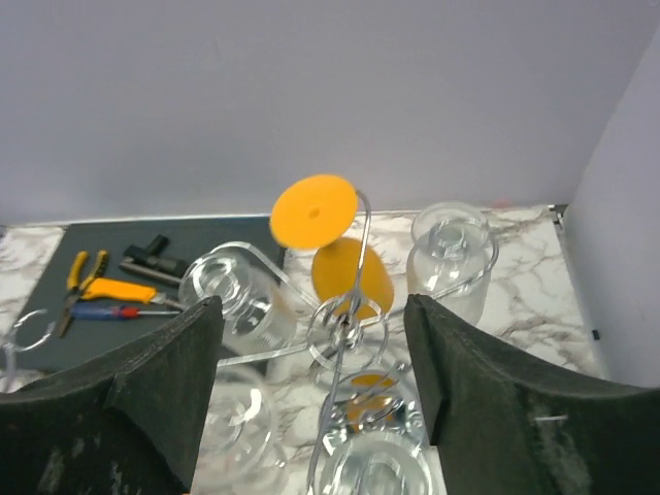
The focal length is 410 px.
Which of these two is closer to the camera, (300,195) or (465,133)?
(300,195)

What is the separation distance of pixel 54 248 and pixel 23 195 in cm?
12.0

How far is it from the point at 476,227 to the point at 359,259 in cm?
11.7

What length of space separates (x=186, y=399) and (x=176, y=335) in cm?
1.7

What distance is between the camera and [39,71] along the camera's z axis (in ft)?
1.897

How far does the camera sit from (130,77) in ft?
1.893

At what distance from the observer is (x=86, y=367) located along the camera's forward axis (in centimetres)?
8.6

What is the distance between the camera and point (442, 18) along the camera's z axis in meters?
0.480

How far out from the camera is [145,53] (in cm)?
54.5

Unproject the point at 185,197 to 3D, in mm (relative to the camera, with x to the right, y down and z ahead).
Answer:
(-285, -102, 776)

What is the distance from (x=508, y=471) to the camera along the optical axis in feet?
0.219

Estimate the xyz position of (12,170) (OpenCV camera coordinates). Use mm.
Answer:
(-603, -150, 751)

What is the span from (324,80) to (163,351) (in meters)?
0.533

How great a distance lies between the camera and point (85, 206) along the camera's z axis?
0.823m

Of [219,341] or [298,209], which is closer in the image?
[219,341]

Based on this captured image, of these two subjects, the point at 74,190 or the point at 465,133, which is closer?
the point at 465,133

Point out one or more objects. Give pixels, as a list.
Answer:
- orange wine glass [349, 273]

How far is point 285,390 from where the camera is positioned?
0.590 metres
